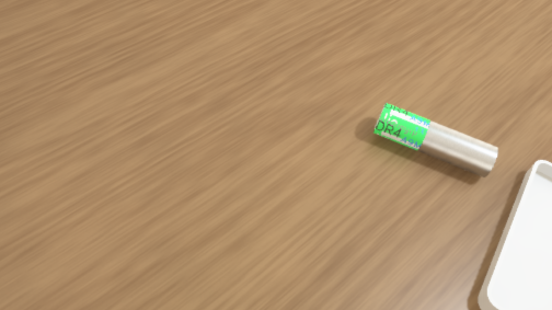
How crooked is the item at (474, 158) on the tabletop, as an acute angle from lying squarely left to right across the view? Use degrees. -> About 22 deg.
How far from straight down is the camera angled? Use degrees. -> About 36 deg.
